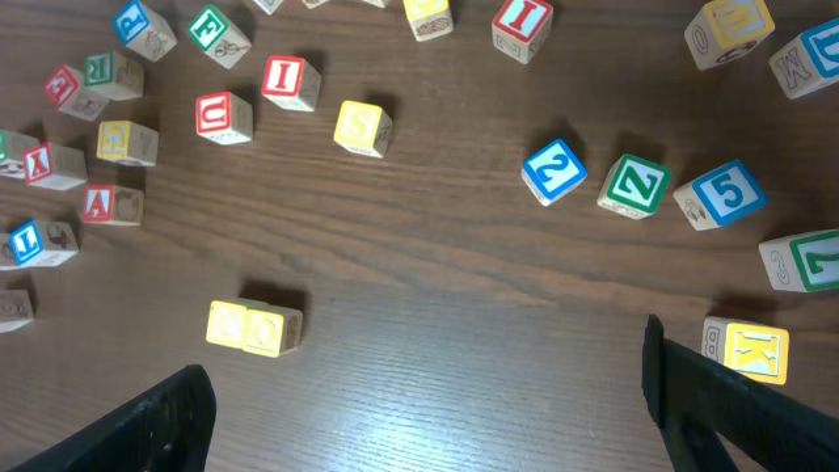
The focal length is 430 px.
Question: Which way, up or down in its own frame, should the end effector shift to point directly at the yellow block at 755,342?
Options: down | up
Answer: down

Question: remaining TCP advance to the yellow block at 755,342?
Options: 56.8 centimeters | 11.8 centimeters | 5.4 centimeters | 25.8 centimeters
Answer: 11.8 centimeters

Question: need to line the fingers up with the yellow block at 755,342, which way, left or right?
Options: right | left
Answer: right

